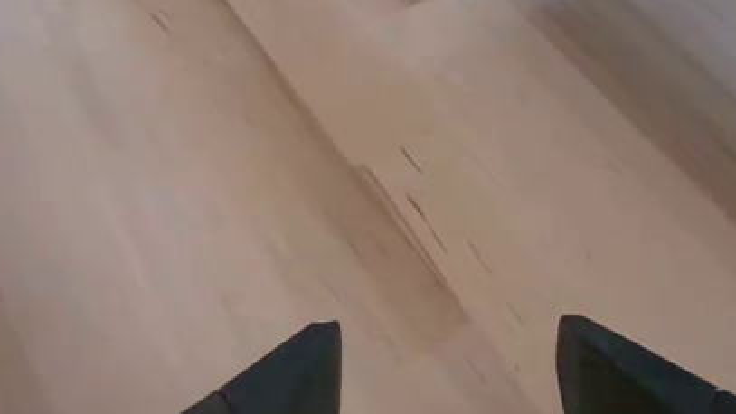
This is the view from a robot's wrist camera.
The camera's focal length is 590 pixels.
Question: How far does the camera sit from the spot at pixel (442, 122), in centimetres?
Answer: 24.1 centimetres

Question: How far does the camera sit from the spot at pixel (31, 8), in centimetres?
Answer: 27.1 centimetres

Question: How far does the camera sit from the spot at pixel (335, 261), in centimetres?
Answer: 20.7 centimetres

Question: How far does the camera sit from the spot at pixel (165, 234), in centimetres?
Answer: 21.1 centimetres

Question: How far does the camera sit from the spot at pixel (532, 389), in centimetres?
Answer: 18.3 centimetres

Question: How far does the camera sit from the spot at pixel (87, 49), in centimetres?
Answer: 25.8 centimetres

